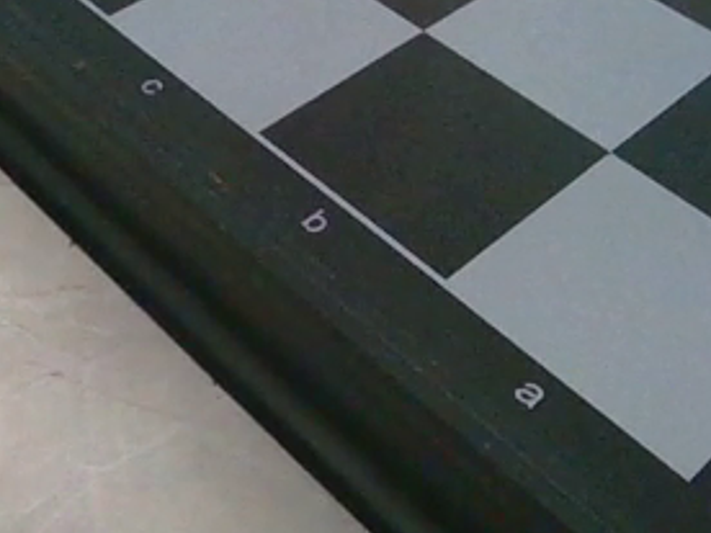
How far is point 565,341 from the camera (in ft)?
0.471

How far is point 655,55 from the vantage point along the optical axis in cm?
18.6

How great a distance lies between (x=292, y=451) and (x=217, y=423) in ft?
0.046

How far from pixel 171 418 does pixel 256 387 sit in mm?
16

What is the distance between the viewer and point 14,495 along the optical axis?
16.0 cm

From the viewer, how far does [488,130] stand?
0.169 m

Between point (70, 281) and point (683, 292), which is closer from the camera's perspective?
point (683, 292)

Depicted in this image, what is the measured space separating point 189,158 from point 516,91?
5.7 centimetres

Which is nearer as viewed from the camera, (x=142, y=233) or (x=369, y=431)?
(x=369, y=431)

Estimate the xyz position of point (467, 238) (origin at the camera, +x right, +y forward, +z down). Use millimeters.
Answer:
(16, 154, -4)

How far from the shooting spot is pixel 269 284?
0.492ft

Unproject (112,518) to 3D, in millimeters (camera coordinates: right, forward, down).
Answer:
(-39, 160, 41)

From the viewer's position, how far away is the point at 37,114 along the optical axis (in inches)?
7.33

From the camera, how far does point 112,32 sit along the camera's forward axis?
6.90 inches

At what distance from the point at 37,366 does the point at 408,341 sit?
0.073m

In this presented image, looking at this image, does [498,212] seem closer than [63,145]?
Yes

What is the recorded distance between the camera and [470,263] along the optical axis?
0.150m

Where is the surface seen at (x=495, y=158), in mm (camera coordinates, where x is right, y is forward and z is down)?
(22, 165, -17)

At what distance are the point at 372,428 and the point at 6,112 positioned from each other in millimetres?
101

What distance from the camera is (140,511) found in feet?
0.529

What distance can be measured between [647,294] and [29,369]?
10.3cm
